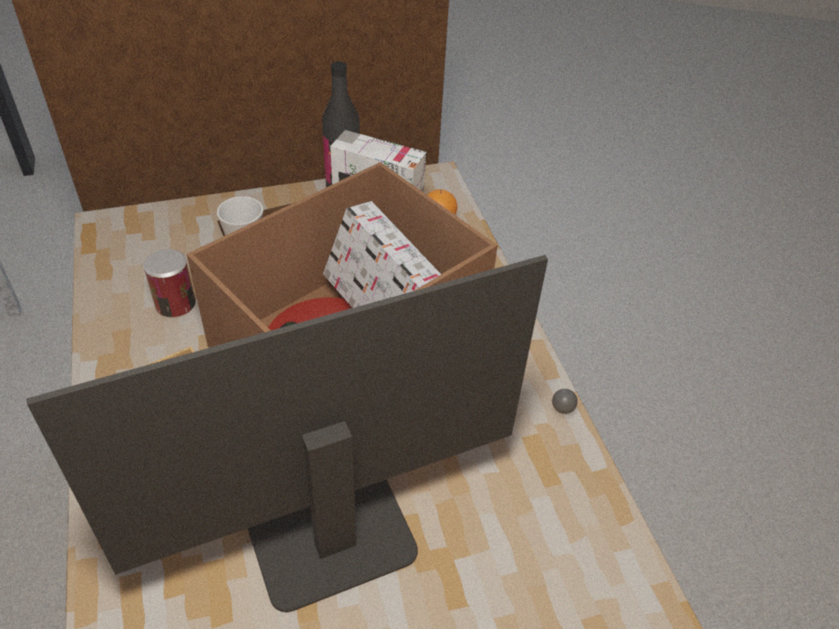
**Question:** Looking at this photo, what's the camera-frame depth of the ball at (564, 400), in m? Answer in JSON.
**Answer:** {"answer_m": 1.31}

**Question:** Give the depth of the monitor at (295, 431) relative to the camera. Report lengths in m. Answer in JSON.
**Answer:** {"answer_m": 0.94}

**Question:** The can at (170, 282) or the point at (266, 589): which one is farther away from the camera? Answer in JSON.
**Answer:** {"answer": "can at (170, 282)"}

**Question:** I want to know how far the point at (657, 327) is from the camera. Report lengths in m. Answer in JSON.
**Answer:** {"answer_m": 2.62}

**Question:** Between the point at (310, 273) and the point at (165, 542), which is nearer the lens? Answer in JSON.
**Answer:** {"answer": "point at (165, 542)"}

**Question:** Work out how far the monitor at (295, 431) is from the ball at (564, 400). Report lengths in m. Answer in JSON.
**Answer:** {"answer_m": 0.53}

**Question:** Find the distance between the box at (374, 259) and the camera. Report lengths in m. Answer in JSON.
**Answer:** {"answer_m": 1.34}

